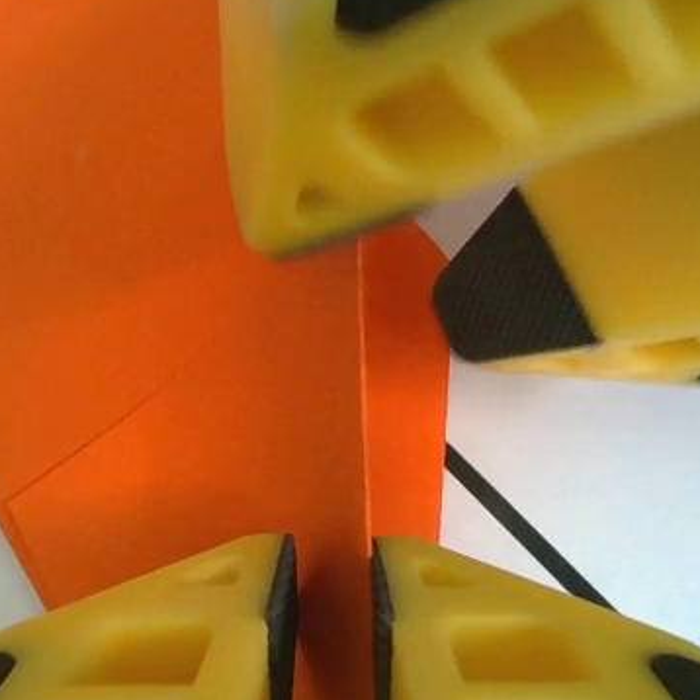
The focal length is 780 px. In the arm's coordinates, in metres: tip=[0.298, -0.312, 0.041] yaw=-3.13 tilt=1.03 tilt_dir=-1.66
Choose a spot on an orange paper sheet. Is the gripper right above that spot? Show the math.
Orange paper sheet: pixel (153, 392)
Going straight down, the gripper lands at: (298, 618)
Gap right in the picture ≈ -0.027 m
Gap up in the picture ≈ 0.033 m
Picture right, in the arm's axes = (cos(yaw), sin(yaw)) = (cos(-3.13), sin(-3.13)) = (-1.000, -0.012)
Picture up, in the arm's axes = (-sin(yaw), cos(yaw)) = (0.012, -1.000)
Move = gap right · picture right + gap up · picture up = -0.027 · (-1.000, -0.012) + 0.033 · (0.012, -1.000) = (0.027, -0.033) m
Goal = tip + move = (0.298, -0.312) + (0.027, -0.033) = (0.325, -0.345) m
Distance to move = √(0.027² + (-0.033)²) = 0.043 m
Lined up (within 0.02 m)? 0.043 ≥ 0.02, so no
